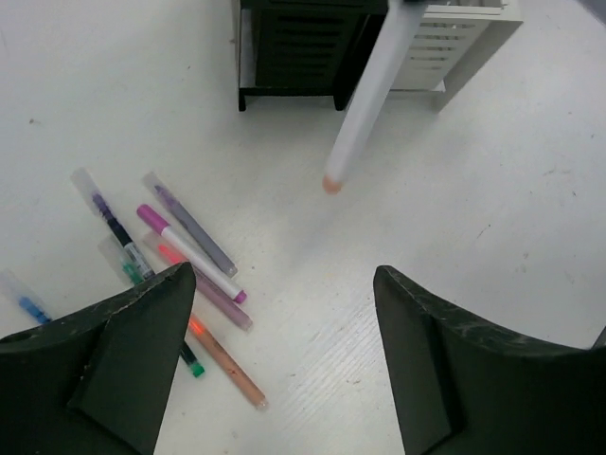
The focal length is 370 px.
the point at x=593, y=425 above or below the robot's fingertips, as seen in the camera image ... below
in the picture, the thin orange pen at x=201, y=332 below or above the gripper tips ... below
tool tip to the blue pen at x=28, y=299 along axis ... 6.4 cm
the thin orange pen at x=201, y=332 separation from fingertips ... 18.8 cm
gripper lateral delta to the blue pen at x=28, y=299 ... left by 21.3 cm
